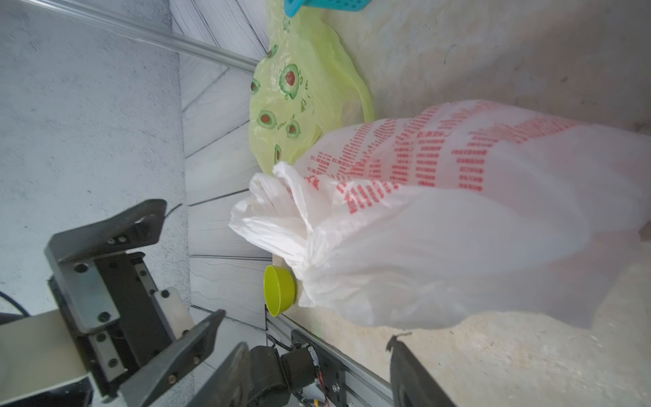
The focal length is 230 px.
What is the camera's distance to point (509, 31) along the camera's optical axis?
0.189 m

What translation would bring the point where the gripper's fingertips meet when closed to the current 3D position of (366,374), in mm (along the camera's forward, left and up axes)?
(240, -65, -169)

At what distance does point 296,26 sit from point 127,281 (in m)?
0.364

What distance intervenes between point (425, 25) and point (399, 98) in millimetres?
71

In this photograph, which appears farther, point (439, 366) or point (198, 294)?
point (198, 294)

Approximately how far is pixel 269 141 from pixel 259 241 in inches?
15.90

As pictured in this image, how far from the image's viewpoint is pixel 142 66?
601 mm

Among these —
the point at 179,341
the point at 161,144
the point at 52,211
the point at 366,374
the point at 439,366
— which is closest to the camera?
the point at 179,341

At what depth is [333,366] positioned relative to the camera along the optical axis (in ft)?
1.263

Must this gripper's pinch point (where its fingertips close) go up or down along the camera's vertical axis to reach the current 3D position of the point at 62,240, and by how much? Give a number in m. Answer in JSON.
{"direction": "up", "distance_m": 0.034}

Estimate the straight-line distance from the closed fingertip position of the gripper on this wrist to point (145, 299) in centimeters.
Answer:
17.8

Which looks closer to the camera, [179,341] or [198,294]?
[179,341]

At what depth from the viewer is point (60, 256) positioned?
159mm

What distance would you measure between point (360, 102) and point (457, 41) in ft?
0.461

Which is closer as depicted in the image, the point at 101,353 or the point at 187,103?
the point at 101,353

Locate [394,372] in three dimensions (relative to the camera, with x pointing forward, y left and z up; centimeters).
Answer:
(8.5, -2.7, -5.5)

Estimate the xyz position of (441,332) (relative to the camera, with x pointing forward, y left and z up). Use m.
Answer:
(0.240, -0.127, -0.116)

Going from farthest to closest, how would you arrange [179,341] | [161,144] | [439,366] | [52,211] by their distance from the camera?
[161,144], [52,211], [439,366], [179,341]

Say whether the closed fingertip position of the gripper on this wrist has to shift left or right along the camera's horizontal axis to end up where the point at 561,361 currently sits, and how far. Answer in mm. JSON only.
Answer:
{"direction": "right", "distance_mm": 175}

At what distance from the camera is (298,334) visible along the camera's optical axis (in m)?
0.488

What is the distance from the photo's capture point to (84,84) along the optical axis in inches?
21.00

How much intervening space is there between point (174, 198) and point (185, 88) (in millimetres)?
300

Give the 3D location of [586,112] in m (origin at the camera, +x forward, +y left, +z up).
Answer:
(0.153, -0.178, 0.065)

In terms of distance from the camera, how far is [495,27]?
7.74 inches

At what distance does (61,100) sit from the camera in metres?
0.510

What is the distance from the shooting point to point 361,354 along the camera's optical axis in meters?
0.346

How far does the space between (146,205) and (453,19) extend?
1.054 ft
